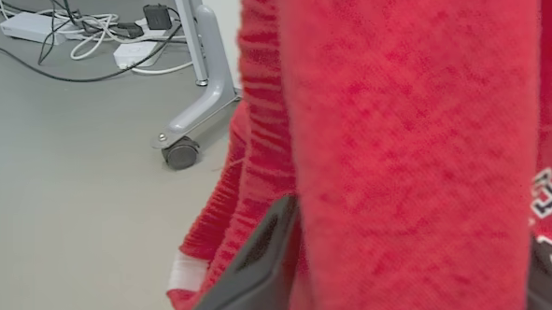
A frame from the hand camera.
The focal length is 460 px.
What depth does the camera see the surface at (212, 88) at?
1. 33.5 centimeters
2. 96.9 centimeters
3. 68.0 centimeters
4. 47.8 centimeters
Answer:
2
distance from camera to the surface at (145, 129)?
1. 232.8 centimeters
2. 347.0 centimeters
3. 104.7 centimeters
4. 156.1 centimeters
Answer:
3
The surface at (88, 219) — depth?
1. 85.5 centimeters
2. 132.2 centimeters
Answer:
1
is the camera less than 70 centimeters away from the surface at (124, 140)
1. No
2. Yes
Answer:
1
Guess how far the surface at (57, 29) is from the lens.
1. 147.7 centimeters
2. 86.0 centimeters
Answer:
1
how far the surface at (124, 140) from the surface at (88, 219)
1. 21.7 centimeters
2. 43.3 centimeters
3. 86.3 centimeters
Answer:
1
